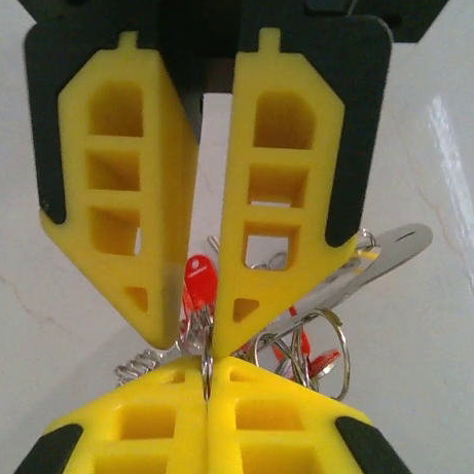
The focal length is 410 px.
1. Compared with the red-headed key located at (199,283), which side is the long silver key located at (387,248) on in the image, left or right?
right
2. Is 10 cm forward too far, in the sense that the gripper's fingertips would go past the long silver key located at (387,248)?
no
